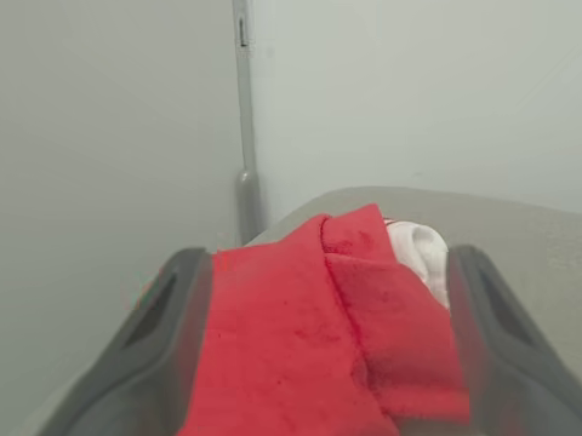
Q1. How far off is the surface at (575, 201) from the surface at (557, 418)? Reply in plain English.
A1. A straight line from the surface at (557, 418) to the surface at (575, 201) would be 72.2 cm long.

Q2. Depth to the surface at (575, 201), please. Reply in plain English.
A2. In camera coordinates, the surface at (575, 201) has a depth of 71.1 cm.

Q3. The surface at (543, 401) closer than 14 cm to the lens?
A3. Yes

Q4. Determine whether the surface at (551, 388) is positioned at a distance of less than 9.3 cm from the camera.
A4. Yes

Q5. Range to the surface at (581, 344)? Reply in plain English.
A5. Relative to the camera, the surface at (581, 344) sits at a depth of 33.1 cm.

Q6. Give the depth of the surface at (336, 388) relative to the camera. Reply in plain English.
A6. From where the picture was taken, the surface at (336, 388) is about 25.6 cm away.

